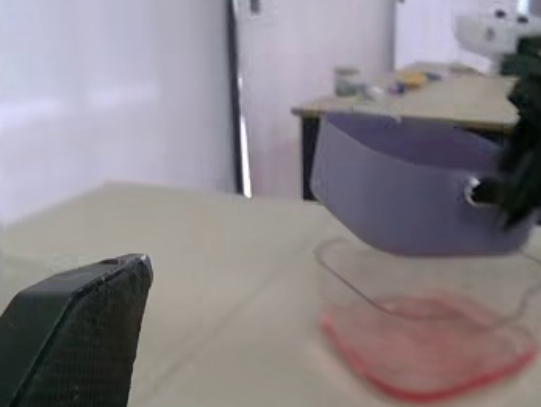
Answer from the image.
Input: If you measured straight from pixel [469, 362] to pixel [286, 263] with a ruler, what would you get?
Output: About 26.2 centimetres.
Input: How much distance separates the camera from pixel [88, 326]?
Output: About 7.5 centimetres.
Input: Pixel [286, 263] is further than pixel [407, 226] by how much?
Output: About 26.4 centimetres.
